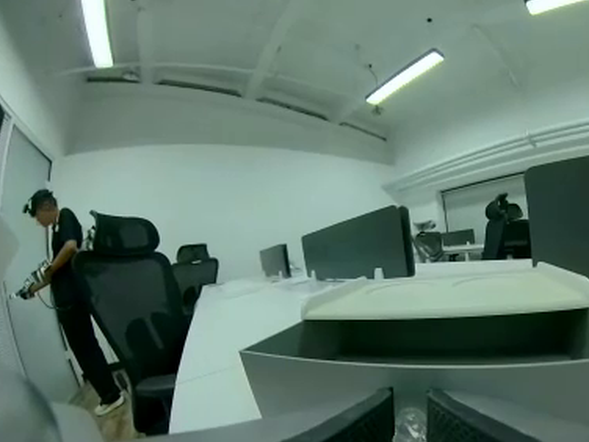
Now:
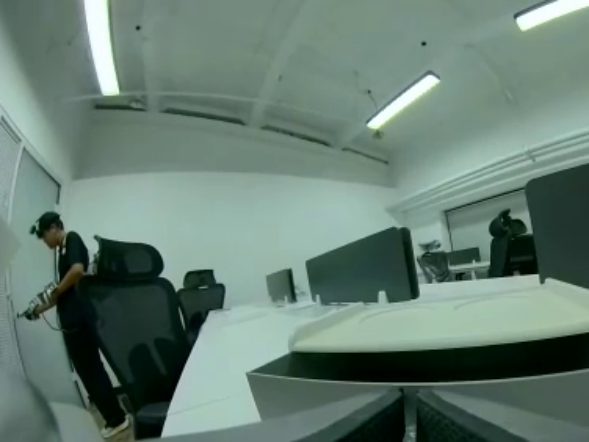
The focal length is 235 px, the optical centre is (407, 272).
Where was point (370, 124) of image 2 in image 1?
[369, 99]
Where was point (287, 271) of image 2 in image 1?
[281, 247]
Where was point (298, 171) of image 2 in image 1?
[294, 145]
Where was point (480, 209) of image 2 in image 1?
[477, 191]
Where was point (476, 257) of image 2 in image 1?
[471, 239]
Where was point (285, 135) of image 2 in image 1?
[282, 108]
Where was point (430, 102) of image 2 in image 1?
[432, 80]
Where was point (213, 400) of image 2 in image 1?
[218, 370]
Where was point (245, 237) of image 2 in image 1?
[238, 211]
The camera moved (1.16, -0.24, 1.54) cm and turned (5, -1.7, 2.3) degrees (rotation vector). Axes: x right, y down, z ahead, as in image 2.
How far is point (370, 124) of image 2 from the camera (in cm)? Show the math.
In image 1: (369, 99)
Lens distortion: too large to triangulate
Depth ≈ 284.1 cm
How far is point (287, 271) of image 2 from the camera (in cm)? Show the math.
In image 1: (281, 247)
Lens distortion: too large to triangulate
Depth ≈ 163.7 cm
